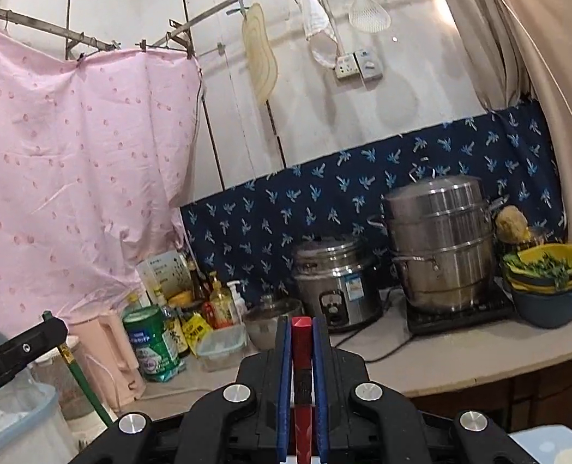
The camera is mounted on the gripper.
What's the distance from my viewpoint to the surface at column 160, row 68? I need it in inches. 47.0 in
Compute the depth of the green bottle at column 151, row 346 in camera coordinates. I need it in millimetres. 875 mm
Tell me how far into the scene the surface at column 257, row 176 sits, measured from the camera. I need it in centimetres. 137.0 cm
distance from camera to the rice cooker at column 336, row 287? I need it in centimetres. 92.3 cm
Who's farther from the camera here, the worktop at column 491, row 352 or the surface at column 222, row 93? The surface at column 222, row 93
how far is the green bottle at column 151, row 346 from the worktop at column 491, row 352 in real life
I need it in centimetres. 87.6 cm
